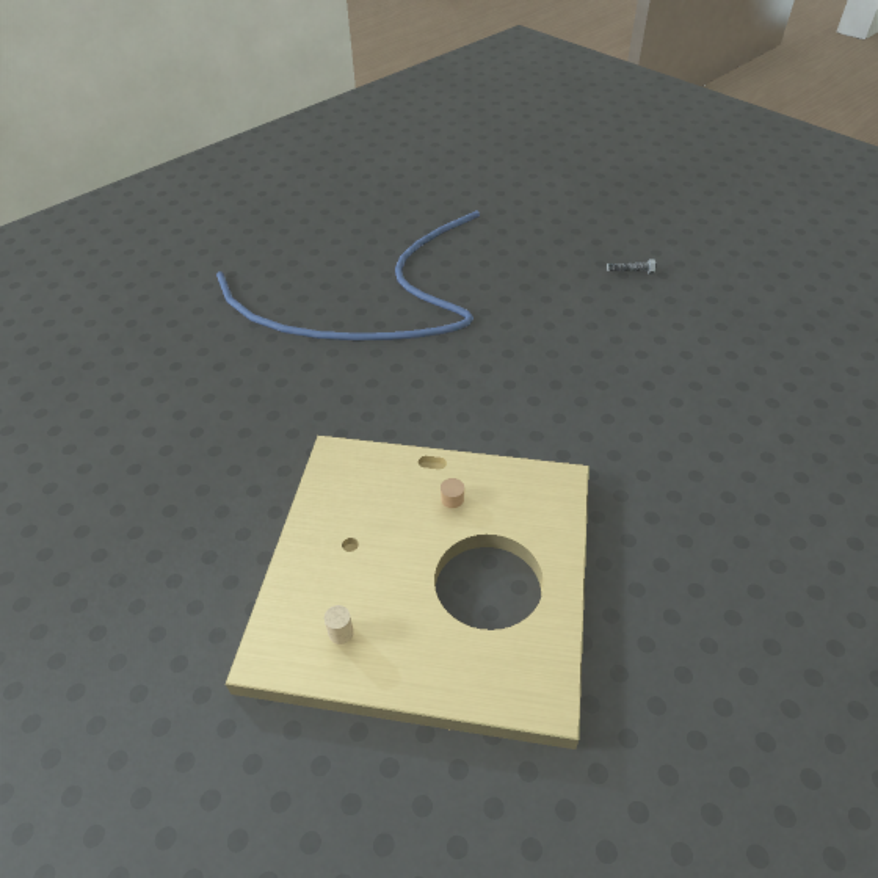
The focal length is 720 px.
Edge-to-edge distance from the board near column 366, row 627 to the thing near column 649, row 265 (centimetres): 16.0 cm
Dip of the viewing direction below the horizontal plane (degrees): 48 degrees
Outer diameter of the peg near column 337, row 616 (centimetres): 1.0 cm
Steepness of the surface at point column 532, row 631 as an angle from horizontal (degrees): 0 degrees
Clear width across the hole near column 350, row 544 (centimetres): 0.7 cm
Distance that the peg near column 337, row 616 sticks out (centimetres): 1.2 cm
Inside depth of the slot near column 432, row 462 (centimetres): 0.4 cm
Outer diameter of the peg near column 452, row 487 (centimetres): 1.0 cm
